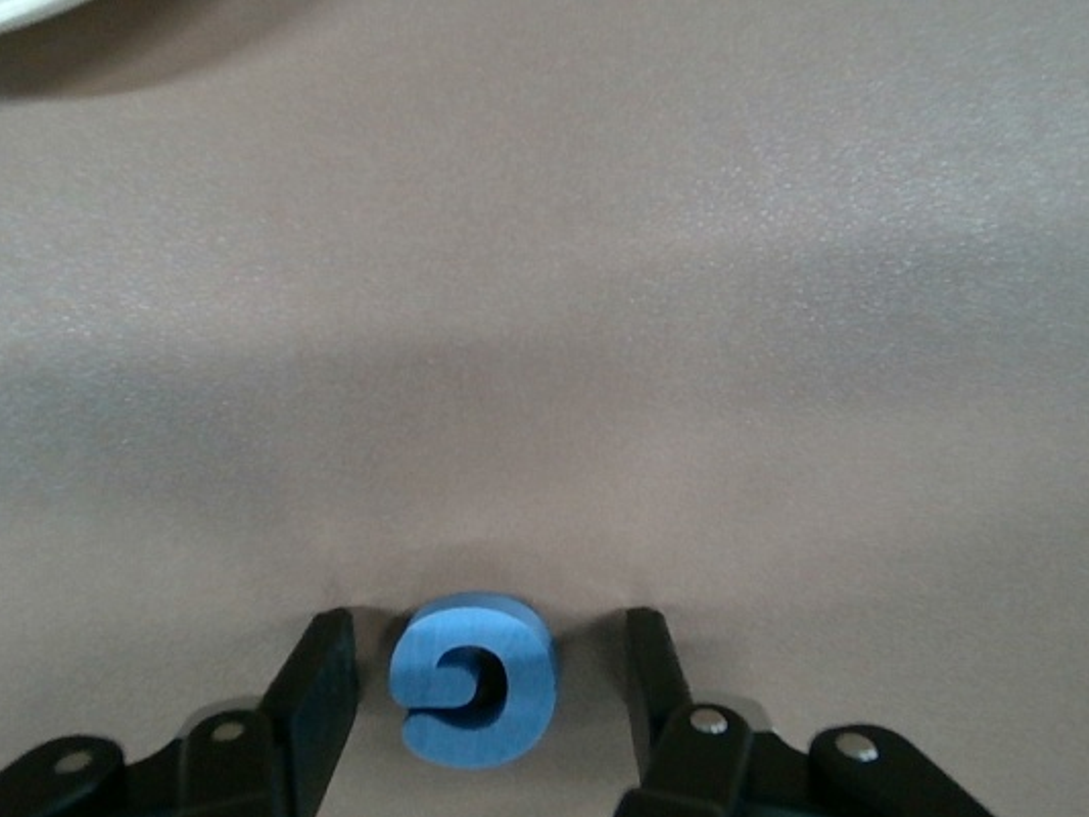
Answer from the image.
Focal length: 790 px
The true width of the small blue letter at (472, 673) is 3cm.
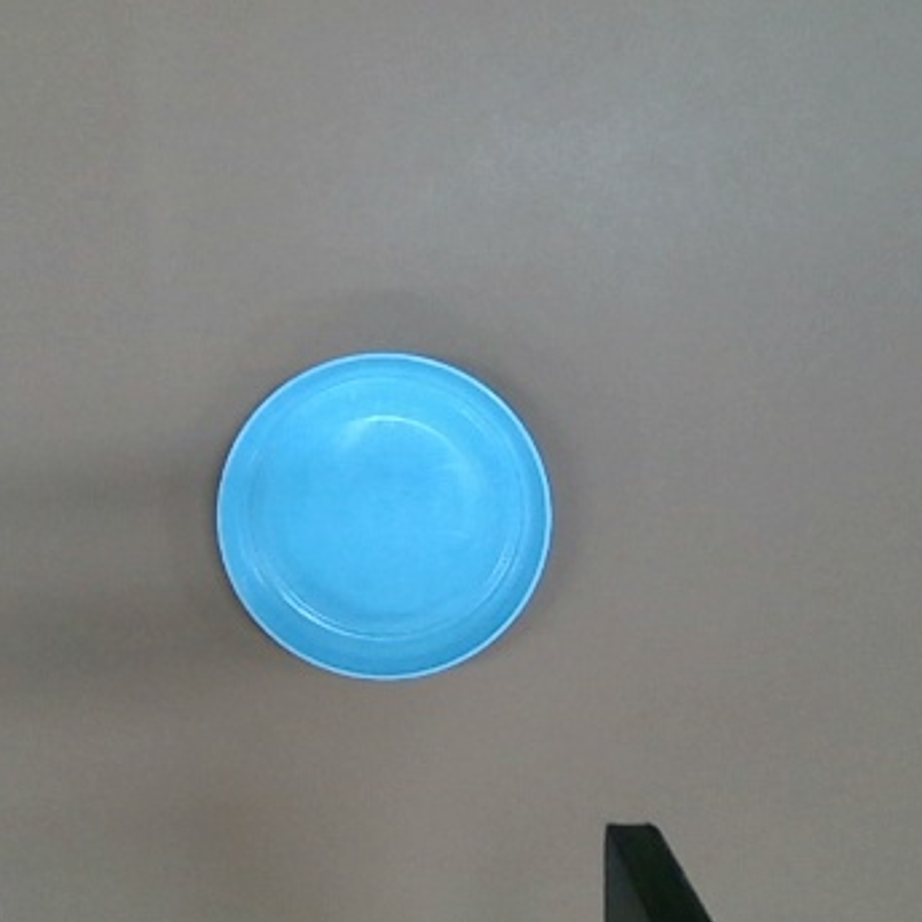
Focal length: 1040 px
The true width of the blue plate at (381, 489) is 20cm.
